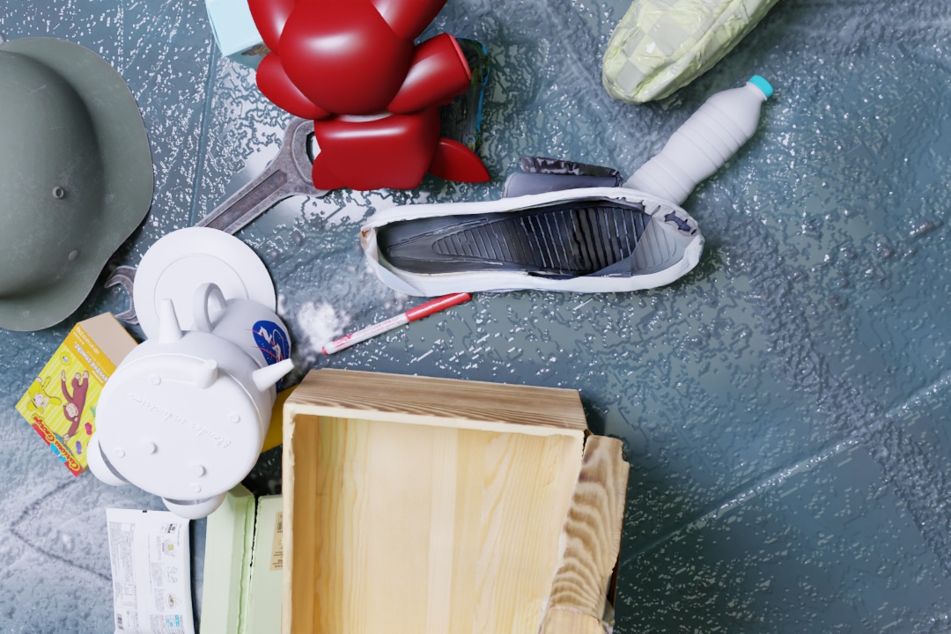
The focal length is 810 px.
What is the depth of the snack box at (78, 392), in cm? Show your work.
Edge pixels: (128, 332), (47, 444)
Actual size ≈ 12.8 cm
Size in the image = √((128 − 47)² + (444 − 332)²) = 138 px
Distance = focal length × actual size / size in the image = 810 × 12.8 / 138 = 75.1 cm
